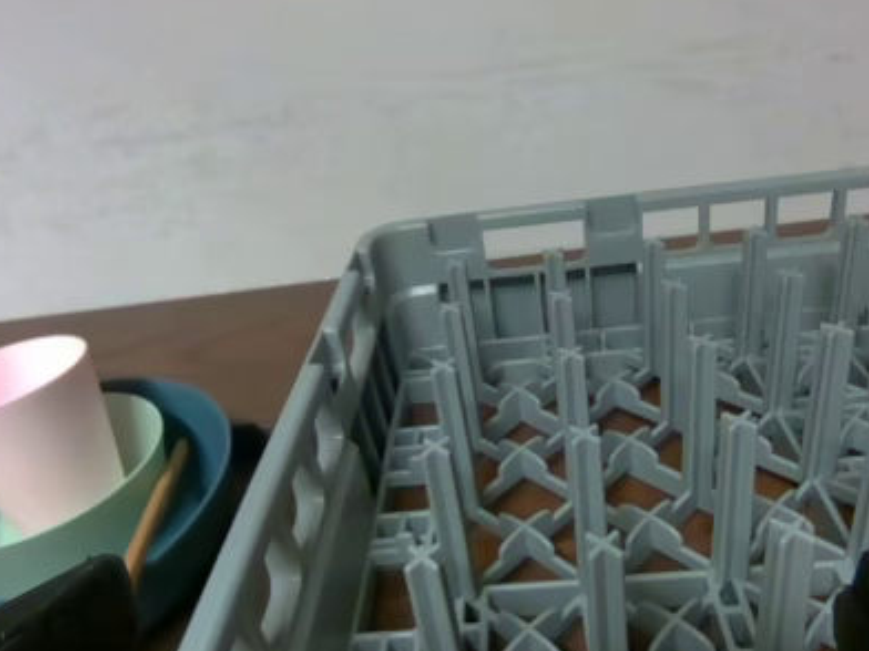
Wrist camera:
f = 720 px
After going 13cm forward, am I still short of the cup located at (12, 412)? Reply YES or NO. YES.
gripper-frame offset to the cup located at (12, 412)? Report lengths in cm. Left: 20.5cm, down: 8.2cm and forward: 20.0cm.
